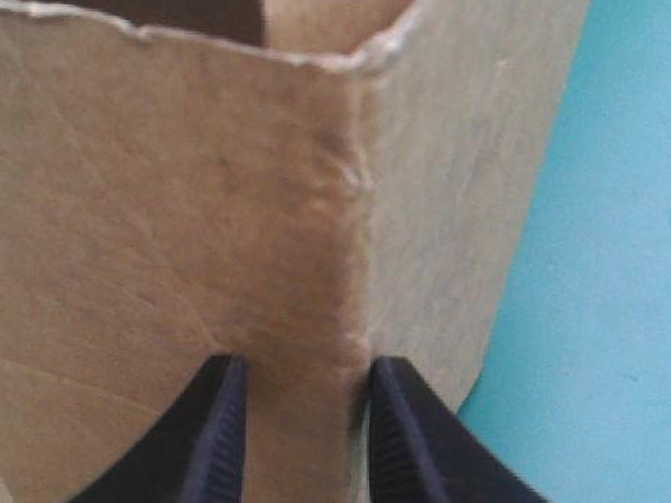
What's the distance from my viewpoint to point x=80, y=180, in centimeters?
Looks like 10.8 cm.
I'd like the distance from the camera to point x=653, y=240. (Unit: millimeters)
Depth: 274 mm.
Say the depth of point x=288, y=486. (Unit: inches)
I'd say 5.7 in.
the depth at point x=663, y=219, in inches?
Its depth is about 10.9 in.
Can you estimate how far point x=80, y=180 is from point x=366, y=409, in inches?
Close to 2.4 in.
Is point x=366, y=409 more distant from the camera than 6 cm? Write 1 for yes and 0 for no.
1
